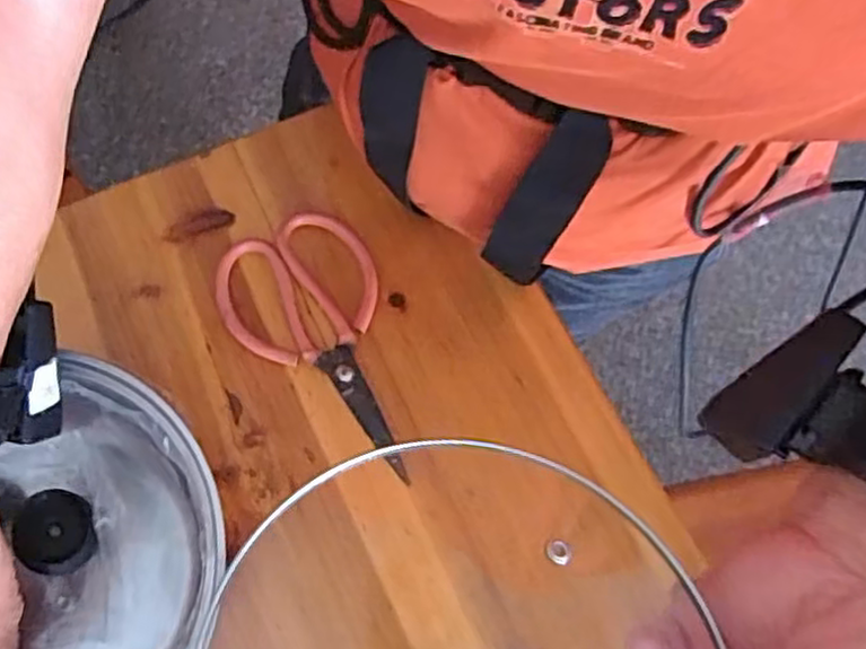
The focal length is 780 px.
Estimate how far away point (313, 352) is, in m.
0.460
